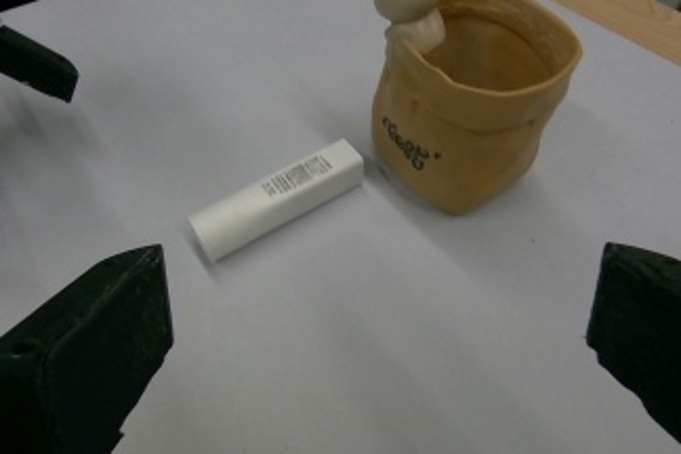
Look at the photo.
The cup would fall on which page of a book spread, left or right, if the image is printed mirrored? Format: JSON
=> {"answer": "left"}
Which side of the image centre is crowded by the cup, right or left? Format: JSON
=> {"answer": "right"}
